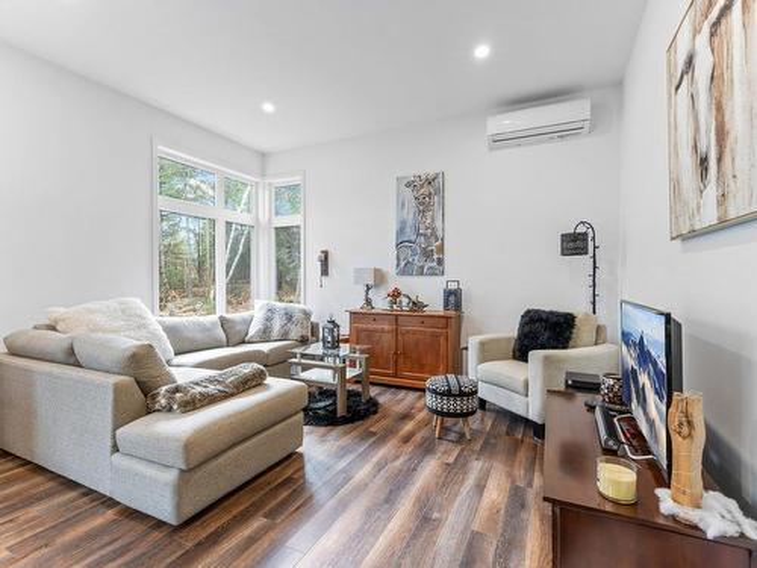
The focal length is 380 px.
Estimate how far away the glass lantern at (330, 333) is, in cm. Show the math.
Endpoints: (330, 316), (330, 350)
Actual span ≈ 32.8 cm
Span in pixels = 350 - 316 = 34 px
Depth = focal length · actual span / span in pixels = 380 · 32.8 / 34 = 366.6 cm
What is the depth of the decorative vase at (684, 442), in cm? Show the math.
Endpoints: (686, 392), (686, 507)
Actual span ≈ 30.1 cm
Span in pixels = 507 - 392 = 115 px
Depth = focal length · actual span / span in pixels = 380 · 30.1 / 115 = 99.5 cm
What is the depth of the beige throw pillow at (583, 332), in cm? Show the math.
Endpoints: (583, 312), (583, 347)
Actual span ≈ 29.3 cm
Span in pixels = 347 - 312 = 35 px
Depth = focal length · actual span / span in pixels = 380 · 29.3 / 35 = 318.1 cm
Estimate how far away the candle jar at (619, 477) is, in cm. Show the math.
Endpoints: (617, 457), (617, 503)
Actual span ≈ 13.2 cm
Span in pixels = 503 - 457 = 46 px
Depth = focal length · actual span / span in pixels = 380 · 13.2 / 46 = 109.0 cm
